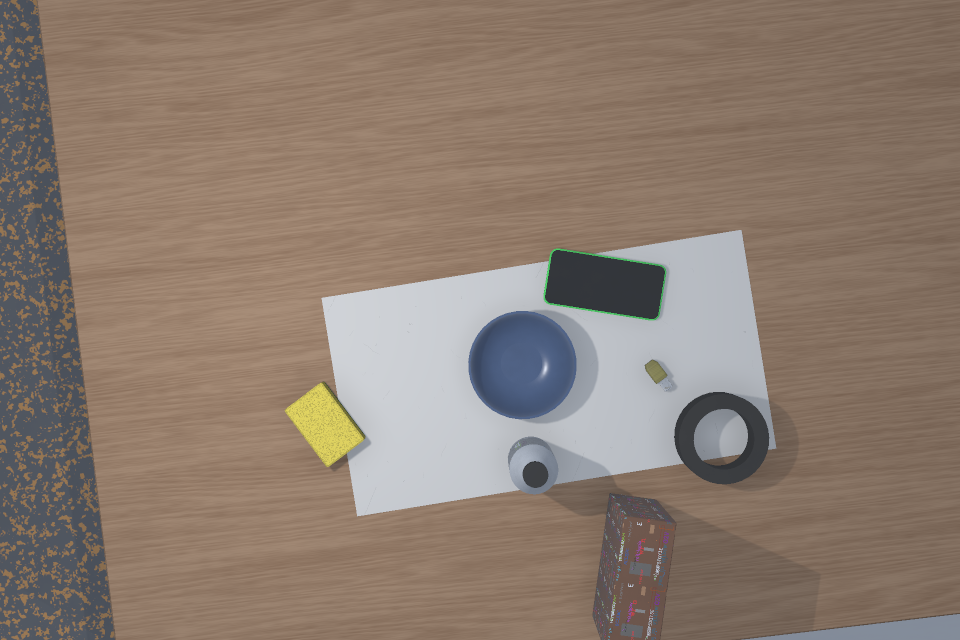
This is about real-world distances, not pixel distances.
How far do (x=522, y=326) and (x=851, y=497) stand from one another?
0.477 metres

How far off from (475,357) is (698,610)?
1.428 feet

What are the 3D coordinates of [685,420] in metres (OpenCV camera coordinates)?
(0.257, 0.126, 1.984)

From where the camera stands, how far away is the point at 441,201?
6.656ft

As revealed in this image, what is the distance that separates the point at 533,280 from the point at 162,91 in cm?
53.2

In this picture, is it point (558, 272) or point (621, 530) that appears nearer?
point (621, 530)

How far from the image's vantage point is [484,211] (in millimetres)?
2029

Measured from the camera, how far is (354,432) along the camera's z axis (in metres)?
1.995

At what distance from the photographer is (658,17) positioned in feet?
6.645

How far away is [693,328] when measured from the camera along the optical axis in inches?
79.95

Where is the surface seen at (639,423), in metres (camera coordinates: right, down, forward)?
(0.204, 0.133, 2.033)

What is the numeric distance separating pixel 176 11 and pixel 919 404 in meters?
1.075

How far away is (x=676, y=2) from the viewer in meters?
2.025

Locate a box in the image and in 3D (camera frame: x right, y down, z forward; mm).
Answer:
(633,569), at (176, 287, 1824)

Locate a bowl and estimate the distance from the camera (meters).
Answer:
(522, 365), 2.027 meters

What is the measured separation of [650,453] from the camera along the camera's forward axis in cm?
203.3

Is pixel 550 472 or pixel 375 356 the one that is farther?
pixel 375 356

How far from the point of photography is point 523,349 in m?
2.027
